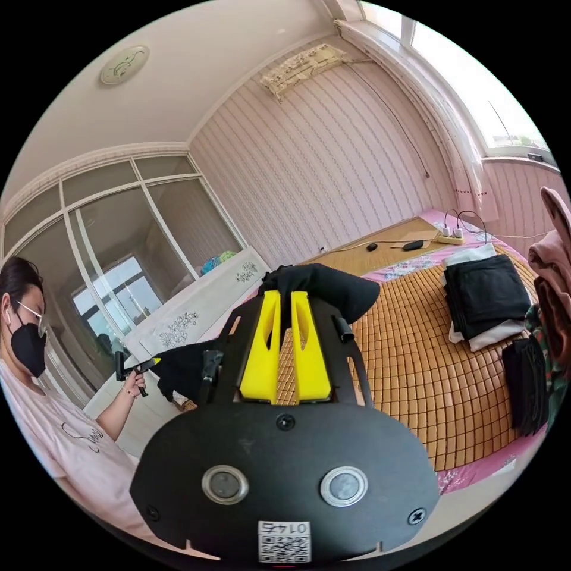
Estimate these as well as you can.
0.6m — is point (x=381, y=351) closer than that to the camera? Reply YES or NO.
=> YES.
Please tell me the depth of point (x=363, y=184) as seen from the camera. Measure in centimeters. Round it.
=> 133cm.
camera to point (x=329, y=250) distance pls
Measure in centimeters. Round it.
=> 182cm.
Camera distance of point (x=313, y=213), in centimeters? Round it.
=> 167cm.
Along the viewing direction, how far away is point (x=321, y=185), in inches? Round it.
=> 58in.
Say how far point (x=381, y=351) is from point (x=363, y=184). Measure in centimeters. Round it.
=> 157cm.
